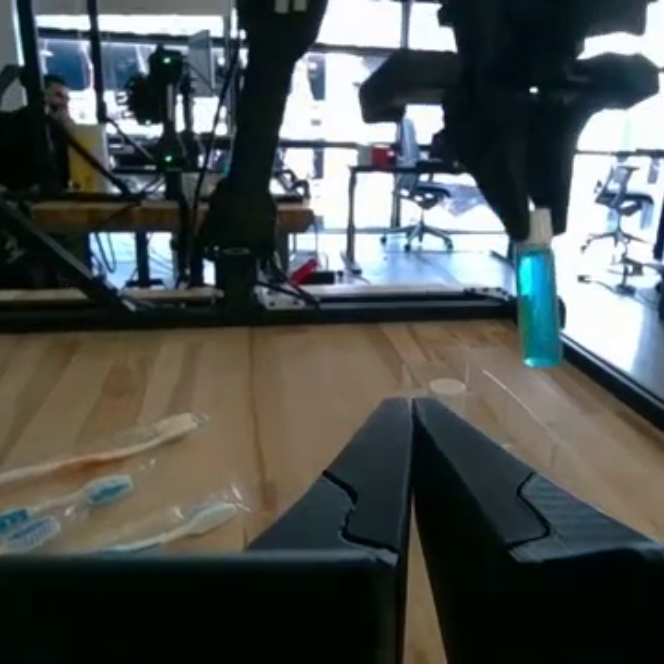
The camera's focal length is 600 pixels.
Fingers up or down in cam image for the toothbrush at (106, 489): down
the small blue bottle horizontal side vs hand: right
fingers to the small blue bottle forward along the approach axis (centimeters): 23.7
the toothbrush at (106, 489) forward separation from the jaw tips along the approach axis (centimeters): 24.0
